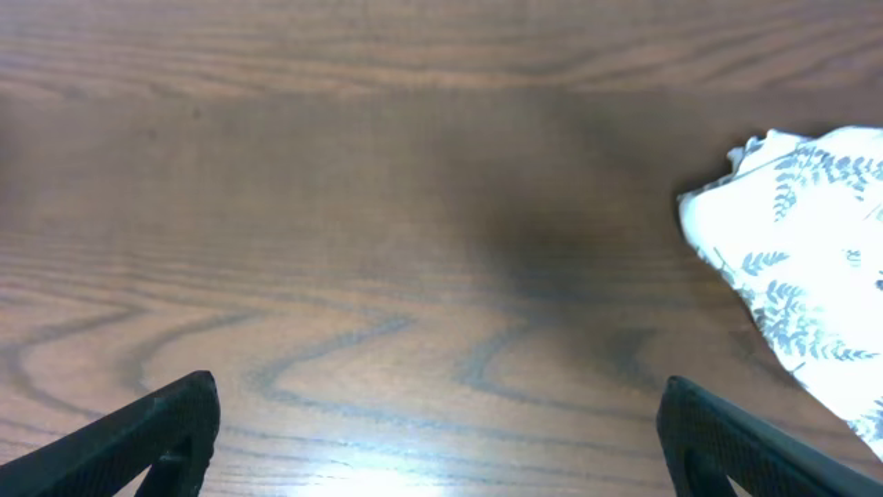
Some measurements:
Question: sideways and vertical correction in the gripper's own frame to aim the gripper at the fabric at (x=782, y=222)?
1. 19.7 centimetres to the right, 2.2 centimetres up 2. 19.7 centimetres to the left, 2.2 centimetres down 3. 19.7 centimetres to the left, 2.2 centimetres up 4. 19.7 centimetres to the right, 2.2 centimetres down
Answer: 4

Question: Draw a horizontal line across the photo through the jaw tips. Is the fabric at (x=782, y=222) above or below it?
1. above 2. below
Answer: 1

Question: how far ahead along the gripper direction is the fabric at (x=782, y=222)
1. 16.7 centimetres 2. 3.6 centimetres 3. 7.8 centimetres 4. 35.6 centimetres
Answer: 1

